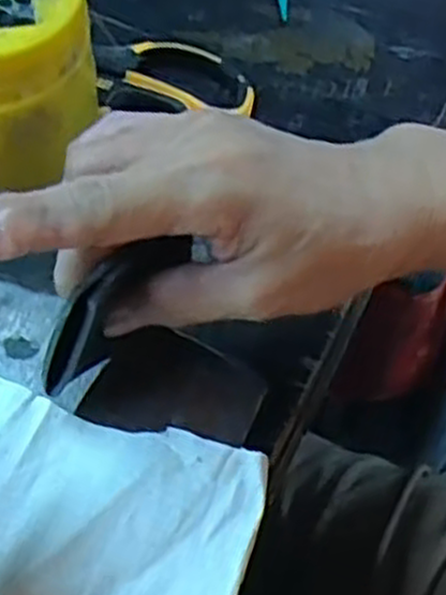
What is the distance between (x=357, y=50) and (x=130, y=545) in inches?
12.20

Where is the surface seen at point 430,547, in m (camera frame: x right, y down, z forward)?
(0.117, 0.141, 0.473)

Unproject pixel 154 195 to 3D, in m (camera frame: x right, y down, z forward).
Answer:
(-0.020, -0.030, 0.259)

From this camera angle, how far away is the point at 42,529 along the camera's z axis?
0.29 m

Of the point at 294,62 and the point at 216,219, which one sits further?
the point at 294,62

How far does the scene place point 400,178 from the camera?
0.30 metres

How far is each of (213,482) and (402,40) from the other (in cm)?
29.4

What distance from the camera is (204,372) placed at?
0.34 m

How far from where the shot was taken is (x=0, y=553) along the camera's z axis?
0.942 feet

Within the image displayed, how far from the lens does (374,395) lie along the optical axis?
2.953 ft

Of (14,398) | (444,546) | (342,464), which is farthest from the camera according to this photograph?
(342,464)

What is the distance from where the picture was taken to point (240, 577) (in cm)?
29.3

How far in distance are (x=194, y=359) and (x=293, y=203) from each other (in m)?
0.10

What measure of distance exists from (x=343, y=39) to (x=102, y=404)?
0.26 metres

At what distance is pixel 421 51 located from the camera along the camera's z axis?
0.49 metres

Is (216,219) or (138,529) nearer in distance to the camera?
(216,219)

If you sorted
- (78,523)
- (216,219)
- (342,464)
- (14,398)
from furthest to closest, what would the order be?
(342,464) → (14,398) → (78,523) → (216,219)

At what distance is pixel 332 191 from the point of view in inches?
11.16

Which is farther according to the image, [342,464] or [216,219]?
[342,464]

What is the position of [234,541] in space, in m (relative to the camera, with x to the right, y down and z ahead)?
(0.004, 0.088, 0.299)

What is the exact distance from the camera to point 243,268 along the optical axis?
0.28 meters

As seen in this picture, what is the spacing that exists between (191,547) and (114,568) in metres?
0.03

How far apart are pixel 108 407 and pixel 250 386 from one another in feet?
0.19
